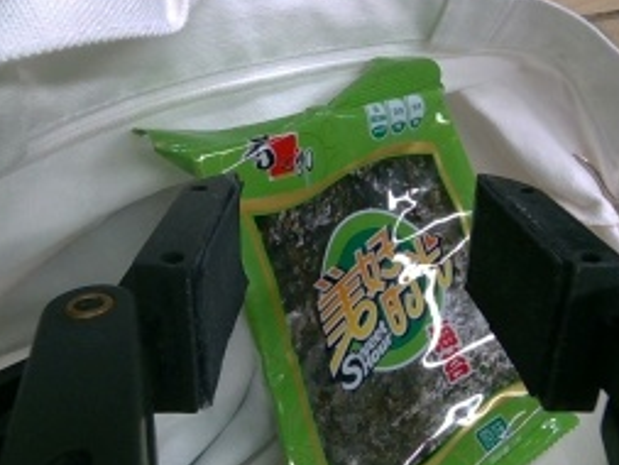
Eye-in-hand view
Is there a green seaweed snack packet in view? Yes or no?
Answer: yes
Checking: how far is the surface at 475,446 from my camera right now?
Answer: roughly 170 mm
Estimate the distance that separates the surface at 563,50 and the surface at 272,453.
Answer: roughly 178 mm
